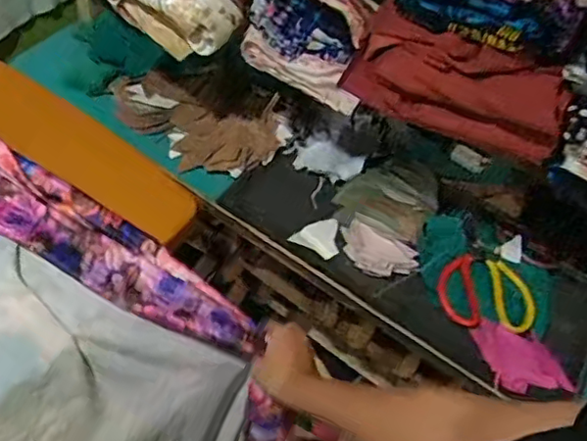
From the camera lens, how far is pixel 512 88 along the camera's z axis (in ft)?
2.103

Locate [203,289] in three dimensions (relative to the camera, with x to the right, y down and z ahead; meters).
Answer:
(-0.113, 0.084, 0.717)

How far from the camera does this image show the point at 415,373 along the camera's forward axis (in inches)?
41.88

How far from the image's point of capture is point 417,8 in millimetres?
644

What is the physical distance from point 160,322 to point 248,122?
0.445 metres

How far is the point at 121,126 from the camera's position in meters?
0.952

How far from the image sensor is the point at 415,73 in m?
0.649

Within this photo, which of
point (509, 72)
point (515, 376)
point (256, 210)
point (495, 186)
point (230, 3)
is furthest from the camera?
point (495, 186)

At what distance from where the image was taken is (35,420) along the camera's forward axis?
616 mm

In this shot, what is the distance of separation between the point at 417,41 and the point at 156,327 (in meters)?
0.435

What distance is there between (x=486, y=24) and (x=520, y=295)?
42.7 centimetres

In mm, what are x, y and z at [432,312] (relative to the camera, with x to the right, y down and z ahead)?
(181, 121, 855)

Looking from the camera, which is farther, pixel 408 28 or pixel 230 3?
pixel 230 3

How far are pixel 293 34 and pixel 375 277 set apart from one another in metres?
0.358

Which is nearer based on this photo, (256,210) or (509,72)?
(509,72)

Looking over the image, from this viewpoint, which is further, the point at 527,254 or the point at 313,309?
the point at 313,309

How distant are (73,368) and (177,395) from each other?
0.136 m

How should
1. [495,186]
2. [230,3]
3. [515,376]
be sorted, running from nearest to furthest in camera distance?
[230,3] < [515,376] < [495,186]

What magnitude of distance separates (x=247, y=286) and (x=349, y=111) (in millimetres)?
628

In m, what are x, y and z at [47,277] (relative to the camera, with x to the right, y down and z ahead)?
(-0.290, 0.068, 0.656)

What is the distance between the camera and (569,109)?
2.176 feet

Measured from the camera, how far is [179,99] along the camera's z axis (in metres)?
1.013

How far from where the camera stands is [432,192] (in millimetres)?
957
